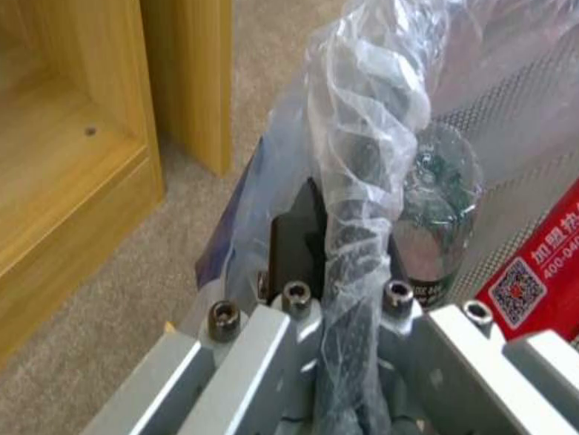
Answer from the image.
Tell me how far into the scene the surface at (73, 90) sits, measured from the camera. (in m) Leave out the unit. 0.504
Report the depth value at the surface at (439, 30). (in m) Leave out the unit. 0.120
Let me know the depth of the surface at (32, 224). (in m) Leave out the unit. 0.394
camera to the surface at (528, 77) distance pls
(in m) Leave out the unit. 0.162
